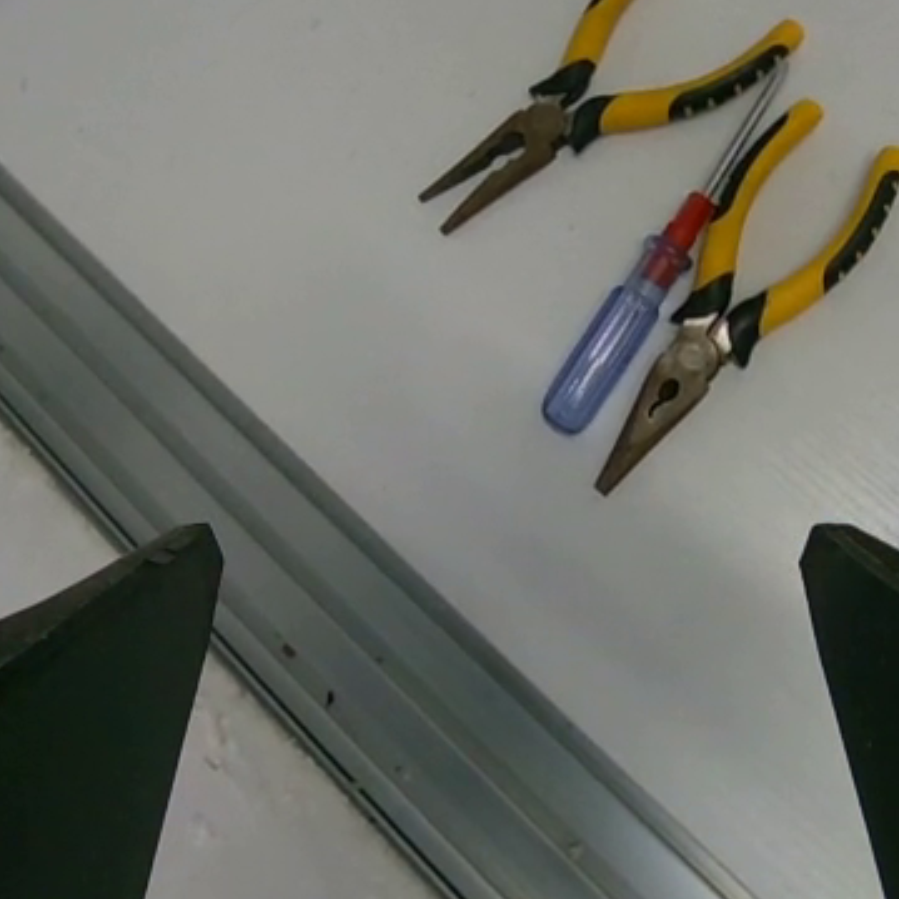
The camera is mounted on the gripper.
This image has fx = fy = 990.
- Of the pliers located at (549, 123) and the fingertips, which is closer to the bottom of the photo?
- the fingertips
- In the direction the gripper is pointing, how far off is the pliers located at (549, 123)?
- 261 mm
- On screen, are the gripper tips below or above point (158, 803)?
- above
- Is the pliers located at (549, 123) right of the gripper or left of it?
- right
